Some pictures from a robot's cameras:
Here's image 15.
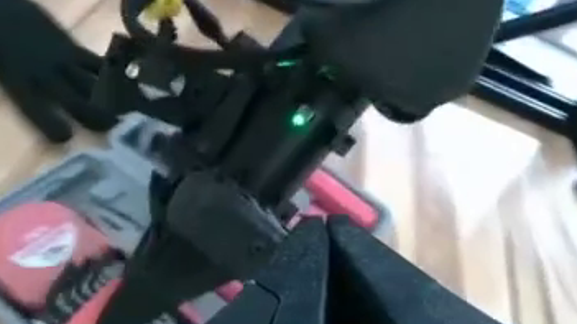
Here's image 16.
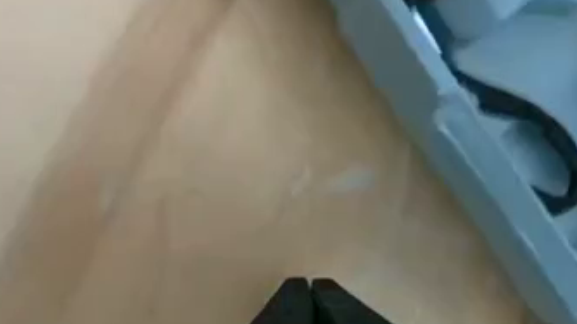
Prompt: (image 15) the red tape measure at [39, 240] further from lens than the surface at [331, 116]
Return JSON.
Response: {"value": true}

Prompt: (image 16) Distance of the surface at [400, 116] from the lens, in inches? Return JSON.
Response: {"value_in": 4.9}

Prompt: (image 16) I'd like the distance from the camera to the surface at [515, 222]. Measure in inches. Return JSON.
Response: {"value_in": 4.4}

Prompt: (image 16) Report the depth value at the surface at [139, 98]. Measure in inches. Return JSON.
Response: {"value_in": 4.2}

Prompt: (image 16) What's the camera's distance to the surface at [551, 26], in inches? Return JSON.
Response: {"value_in": 5.0}

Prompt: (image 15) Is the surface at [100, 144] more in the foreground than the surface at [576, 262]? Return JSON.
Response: {"value": true}

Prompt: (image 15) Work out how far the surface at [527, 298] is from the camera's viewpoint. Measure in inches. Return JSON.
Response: {"value_in": 17.9}

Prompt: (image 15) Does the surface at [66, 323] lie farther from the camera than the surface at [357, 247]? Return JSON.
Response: {"value": true}

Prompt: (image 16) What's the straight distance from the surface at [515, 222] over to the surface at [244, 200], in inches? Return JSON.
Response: {"value_in": 2.1}

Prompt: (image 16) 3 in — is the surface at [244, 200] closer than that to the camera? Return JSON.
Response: {"value": false}

